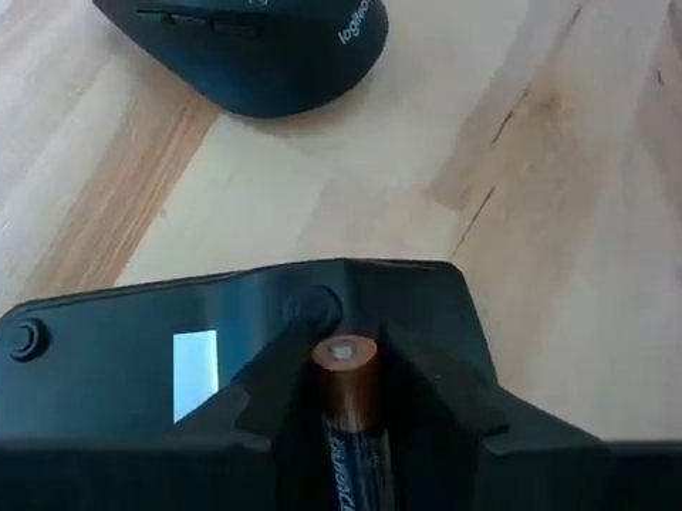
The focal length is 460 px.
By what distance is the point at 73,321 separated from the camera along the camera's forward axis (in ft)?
0.381

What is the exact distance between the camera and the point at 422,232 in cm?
15.5

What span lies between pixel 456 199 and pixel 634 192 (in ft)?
0.215

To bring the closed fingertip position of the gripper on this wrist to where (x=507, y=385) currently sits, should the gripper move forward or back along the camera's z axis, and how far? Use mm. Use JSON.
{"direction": "forward", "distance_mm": 35}

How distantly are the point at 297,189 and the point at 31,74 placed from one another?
0.331ft

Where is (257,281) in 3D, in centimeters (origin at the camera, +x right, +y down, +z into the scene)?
(-2.1, 0.7, 11.3)

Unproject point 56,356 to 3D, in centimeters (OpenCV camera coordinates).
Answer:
(-7.5, 2.7, 11.4)

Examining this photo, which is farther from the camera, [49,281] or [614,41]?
[614,41]

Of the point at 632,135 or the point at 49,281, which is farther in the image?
the point at 632,135

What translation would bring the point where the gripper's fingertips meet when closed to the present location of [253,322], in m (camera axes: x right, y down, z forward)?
(-0.022, -0.004, 0.000)

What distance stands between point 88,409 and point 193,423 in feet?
0.226

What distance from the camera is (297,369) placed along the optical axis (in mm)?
78

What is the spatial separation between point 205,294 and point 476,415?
0.248 feet

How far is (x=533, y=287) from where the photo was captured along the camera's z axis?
0.509ft

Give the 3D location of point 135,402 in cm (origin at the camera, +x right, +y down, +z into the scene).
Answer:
(-5.1, 3.6, 10.9)

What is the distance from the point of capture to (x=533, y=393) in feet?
0.477

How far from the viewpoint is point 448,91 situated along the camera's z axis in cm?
17.1

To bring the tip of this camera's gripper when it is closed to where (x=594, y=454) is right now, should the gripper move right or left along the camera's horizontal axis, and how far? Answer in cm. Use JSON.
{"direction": "right", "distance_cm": 2.0}

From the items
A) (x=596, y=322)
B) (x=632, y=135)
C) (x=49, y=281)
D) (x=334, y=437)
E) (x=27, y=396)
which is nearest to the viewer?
(x=334, y=437)

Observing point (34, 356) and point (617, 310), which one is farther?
point (617, 310)

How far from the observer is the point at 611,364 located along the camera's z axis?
152 mm

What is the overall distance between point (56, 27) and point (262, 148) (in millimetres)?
88

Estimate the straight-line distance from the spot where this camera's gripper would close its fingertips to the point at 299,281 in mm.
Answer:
18

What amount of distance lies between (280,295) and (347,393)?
32mm

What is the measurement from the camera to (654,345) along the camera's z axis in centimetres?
15.6

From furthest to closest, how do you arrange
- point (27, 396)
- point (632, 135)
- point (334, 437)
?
1. point (632, 135)
2. point (27, 396)
3. point (334, 437)

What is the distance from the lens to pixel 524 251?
0.158 meters
